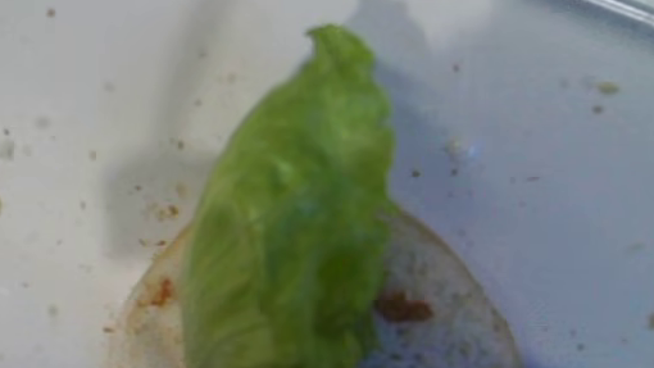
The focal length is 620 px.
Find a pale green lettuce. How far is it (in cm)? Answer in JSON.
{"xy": [284, 272], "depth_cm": 10.0}
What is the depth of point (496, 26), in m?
0.114
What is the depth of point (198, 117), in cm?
13.0
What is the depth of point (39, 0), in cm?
12.8
